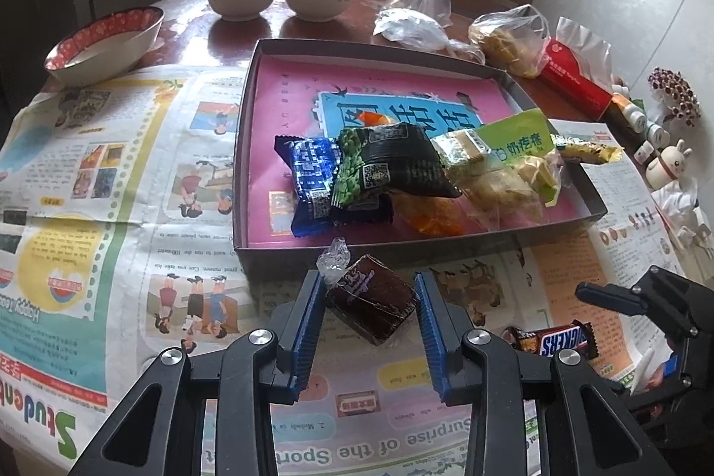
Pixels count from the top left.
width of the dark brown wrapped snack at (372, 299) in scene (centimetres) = 2.8
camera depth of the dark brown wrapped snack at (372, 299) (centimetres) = 10.8
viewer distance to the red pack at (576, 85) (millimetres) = 454
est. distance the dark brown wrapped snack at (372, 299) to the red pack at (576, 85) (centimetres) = 57.9
